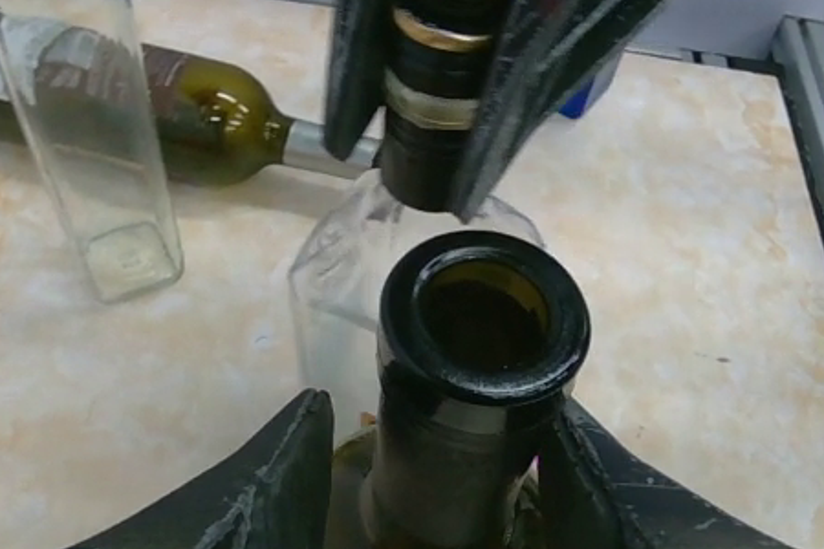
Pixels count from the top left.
Prompt: What's the distance from the claw tips to the wine bottle located at (227, 134)? A rough figure will do. Don't use digits.
Response: Thirty-five centimetres

